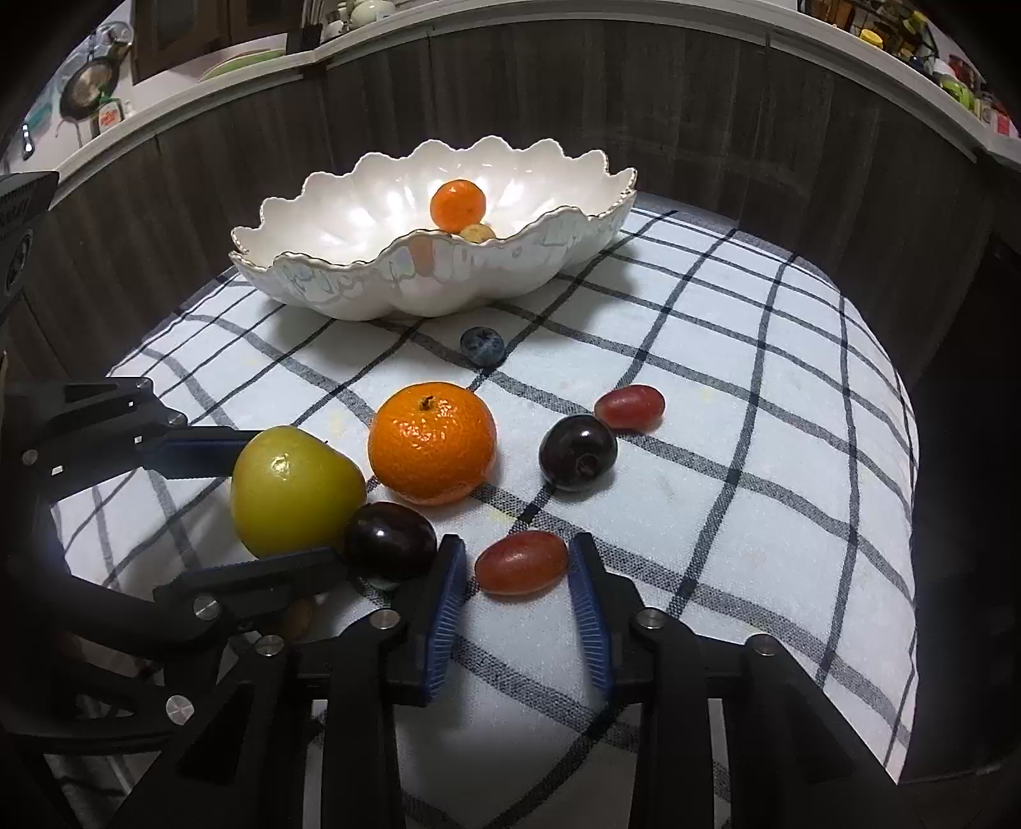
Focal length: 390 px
How distant is the cloth near (764,507) from the small orange near (434,433)?
12.5 centimeters
Would you say the small orange near (434,433) is wider than 1.9 centimeters?
yep
Could you tell me how far apart the scalloped white bowl near (352,249) and the blueberry near (480,344) really are?
19.0 centimeters
At what distance from the camera does the blueberry near (480,344) appear?
18.2 centimeters
Depth of the small orange near (434,433) from the viewer?
12.2 centimeters
